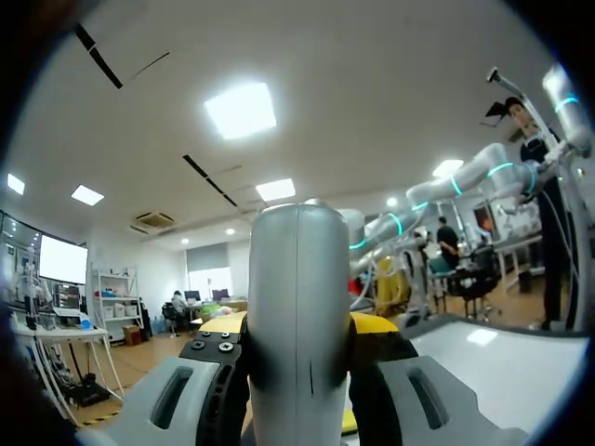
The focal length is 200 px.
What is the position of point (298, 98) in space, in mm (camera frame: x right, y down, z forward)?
(-33, -1310, 1637)

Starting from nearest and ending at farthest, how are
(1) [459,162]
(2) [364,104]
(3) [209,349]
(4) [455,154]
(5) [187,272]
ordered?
(3) [209,349] < (2) [364,104] < (4) [455,154] < (1) [459,162] < (5) [187,272]

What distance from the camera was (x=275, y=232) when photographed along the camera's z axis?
8.0cm

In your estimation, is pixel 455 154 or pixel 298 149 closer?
pixel 298 149

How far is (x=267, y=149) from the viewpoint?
7.611 ft

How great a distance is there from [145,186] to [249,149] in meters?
1.737

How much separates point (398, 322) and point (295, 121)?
106.55 inches

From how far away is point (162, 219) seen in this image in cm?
333.4

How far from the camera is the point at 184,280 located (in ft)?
16.149

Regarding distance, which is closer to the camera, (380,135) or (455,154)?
(380,135)

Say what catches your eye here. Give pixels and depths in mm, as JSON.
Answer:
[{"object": "probe", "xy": [298, 307], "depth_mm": 73}]

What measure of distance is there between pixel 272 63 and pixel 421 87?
1637mm

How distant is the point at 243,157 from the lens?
2365mm

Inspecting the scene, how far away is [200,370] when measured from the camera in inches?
1.91

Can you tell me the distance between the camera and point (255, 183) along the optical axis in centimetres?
305.2

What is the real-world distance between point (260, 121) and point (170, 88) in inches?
38.99

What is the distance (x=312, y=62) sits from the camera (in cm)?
124.7

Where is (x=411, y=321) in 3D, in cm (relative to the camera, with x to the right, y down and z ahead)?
(128.4, 107.2, 188.4)
